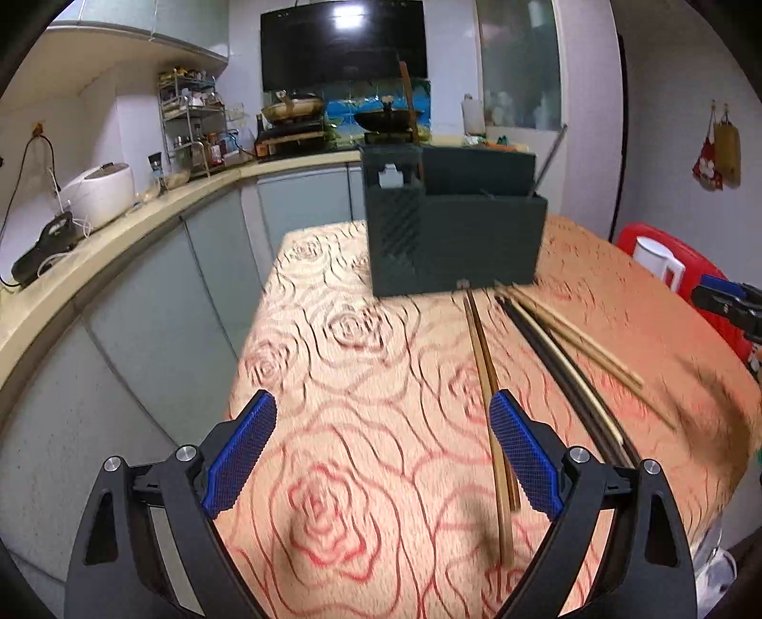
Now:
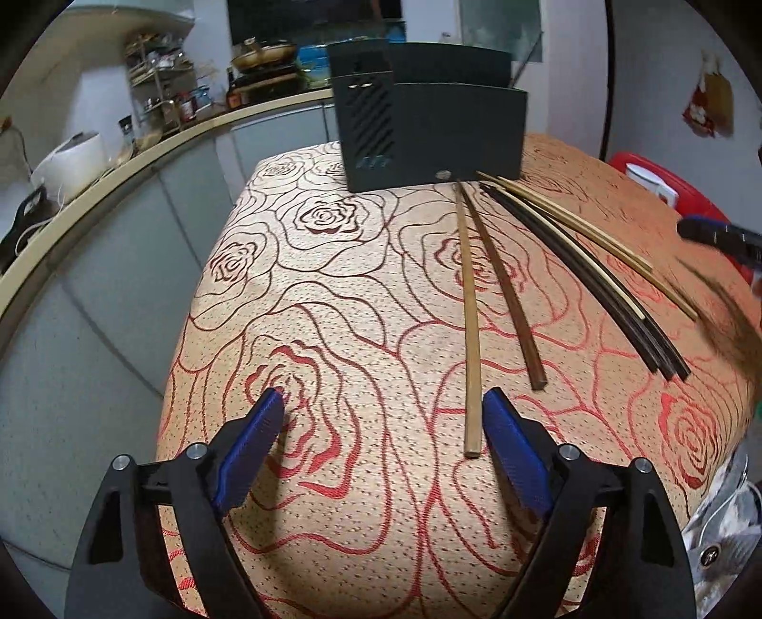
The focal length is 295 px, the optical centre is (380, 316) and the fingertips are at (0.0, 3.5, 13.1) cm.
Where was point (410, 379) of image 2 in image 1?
[420, 501]
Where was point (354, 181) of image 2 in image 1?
[380, 288]
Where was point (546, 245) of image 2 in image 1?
[547, 370]
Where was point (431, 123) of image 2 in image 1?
[456, 237]
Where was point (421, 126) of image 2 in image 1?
[446, 241]
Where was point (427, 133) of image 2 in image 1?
[452, 247]
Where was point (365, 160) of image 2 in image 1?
[391, 267]
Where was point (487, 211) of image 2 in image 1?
[500, 330]
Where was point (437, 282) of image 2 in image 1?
[449, 413]
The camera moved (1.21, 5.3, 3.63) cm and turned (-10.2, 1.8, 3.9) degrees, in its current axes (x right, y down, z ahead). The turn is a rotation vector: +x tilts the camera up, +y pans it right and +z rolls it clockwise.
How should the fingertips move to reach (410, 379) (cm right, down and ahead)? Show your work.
In image 1: (420, 501)
Lens distortion: too large to triangulate
Depth ≈ 13.5 cm
Right of the camera = (x − centre x) × depth ÷ focal length = (410 − 380) × 13.5 ÷ 295 = 1.4 cm
Down from the camera = (y − centre y) × depth ÷ focal length = (379 − 316) × 13.5 ÷ 295 = 2.9 cm
From the fingertips = (right, down, depth) − fingertips = (1.4, 2.9, 13.5) − (0.0, 3.5, 13.1) = (1.4, -0.6, 0.4) cm
Between the fingers? maybe
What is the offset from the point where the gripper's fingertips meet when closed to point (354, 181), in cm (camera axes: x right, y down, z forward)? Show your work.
In image 1: (380, 288)
Lens distortion: too large to triangulate
Depth ≈ 28.4 cm
Right of the camera ≈ -2.7 cm
Down from the camera ≈ -14.1 cm
From the fingertips = (right, down, depth) − fingertips = (-2.7, -14.1, 28.4) − (0.0, 3.5, 13.1) = (-2.7, -17.6, 15.3) cm
Between the fingers? no
